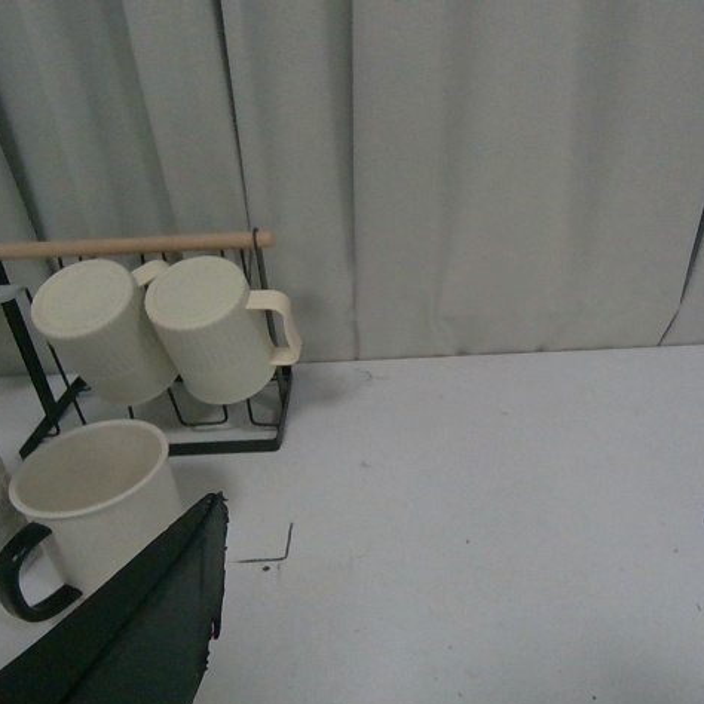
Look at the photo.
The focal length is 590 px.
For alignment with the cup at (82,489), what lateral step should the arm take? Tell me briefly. Around 9.0 inches left.
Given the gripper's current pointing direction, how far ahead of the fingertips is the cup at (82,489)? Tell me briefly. Roughly 9.3 inches.
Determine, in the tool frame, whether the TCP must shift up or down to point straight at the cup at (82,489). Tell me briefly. It's down in the gripper's frame.
